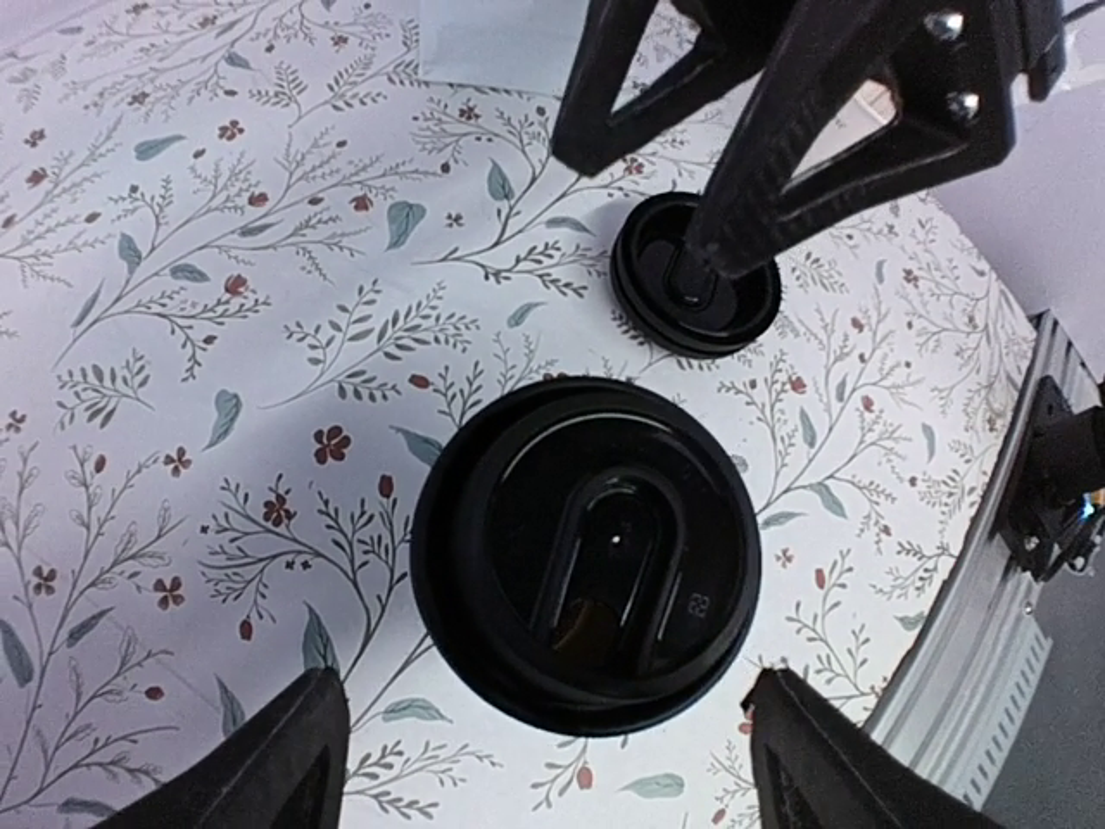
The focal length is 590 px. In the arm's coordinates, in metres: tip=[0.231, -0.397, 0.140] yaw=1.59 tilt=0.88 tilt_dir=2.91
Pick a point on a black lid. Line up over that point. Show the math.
Black lid: at (584, 543)
Spot straight below the gripper: (519, 693)
Gap right in the picture: about 0.013 m
Gap up in the picture: about 0.033 m
Picture right, in the arm's axes = (cos(yaw), sin(yaw)) = (cos(1.59), sin(1.59)) = (-0.019, 1.000)
Picture up, in the arm's axes = (-sin(yaw), cos(yaw)) = (-1.000, -0.019)
Move = gap right * picture right + gap up * picture up = 0.013 * (-0.019, 1.000) + 0.033 * (-1.000, -0.019) = (-0.033, 0.012) m
Target = tip + move = (0.231, -0.397) + (-0.033, 0.012) = (0.198, -0.385) m
Length of the move = sqrt((-0.033)^2 + 0.012^2) = 0.035 m
Lined up to begin with (within 0.02 m)? 0.035 >= 0.02, so no
